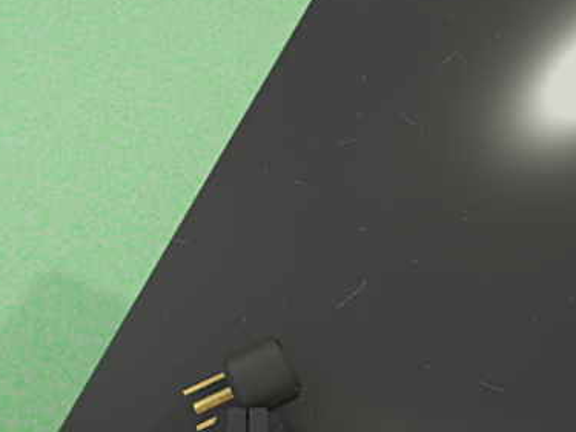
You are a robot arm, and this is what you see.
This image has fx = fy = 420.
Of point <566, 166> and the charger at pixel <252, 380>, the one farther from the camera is point <566, 166>.
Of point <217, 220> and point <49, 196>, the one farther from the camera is point <49, 196>.
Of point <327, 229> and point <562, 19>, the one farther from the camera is point <562, 19>.
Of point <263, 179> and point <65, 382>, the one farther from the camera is point <65, 382>.
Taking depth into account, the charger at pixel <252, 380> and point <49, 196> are 95.3 centimetres apart.
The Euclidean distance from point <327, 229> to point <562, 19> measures 19.7 centimetres.
